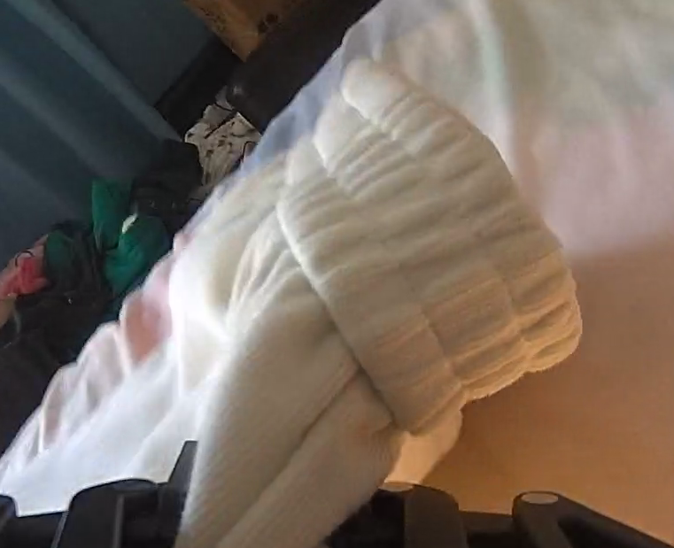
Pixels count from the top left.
<question>At what distance from the camera does the spot at pixel <85, 189> appear in mm? Number only.</question>
<answer>1502</answer>
<question>Is the gap between the camera and the spot at pixel <56, 1> smaller than 600 millimetres? True or false?</question>
<answer>false</answer>
<question>Which has the lower depth value, the spot at pixel <398, 357> or the spot at pixel <99, 392>?</question>
<answer>spot at pixel <398, 357></answer>
<question>Does the camera see the spot at pixel <13, 292> from a shorter distance than the spot at pixel <513, 124>? True or false?</question>
<answer>false</answer>
